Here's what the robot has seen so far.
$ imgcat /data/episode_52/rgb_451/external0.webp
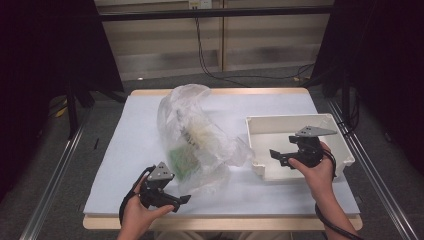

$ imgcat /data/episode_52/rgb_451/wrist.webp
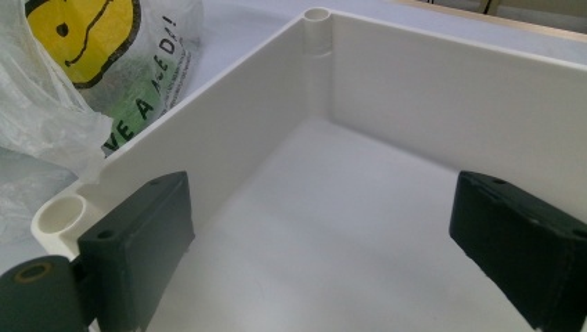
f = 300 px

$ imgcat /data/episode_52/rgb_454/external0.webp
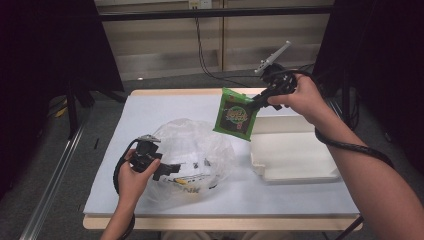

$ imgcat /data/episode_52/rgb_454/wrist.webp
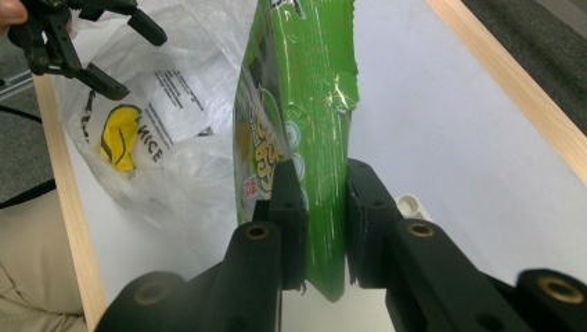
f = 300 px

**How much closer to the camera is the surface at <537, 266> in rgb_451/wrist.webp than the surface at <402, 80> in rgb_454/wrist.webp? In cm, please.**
30.1 cm

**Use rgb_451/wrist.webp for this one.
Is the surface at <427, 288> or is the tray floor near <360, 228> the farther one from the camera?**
The tray floor near <360, 228>

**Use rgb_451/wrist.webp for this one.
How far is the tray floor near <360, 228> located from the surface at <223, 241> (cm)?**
8.6 cm

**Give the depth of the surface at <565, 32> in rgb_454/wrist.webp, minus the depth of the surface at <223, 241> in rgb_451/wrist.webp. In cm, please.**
101.0 cm

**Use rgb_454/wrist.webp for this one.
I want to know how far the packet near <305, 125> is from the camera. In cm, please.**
8.9 cm

